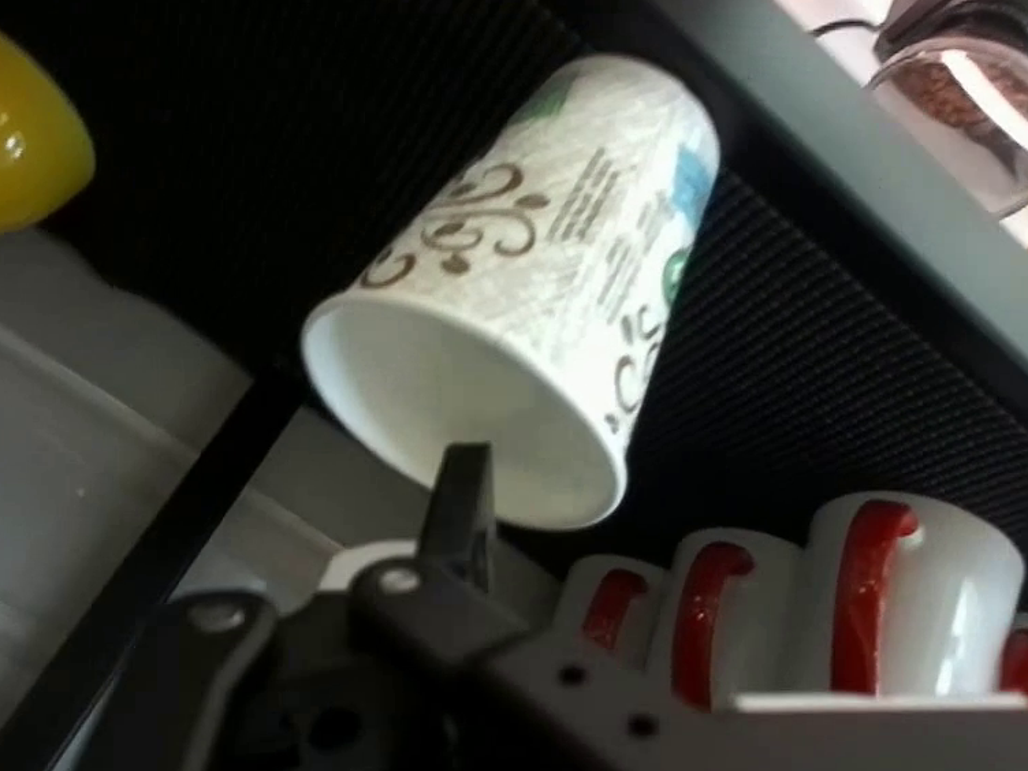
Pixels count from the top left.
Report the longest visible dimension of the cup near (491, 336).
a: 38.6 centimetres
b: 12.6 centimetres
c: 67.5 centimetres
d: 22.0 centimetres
b
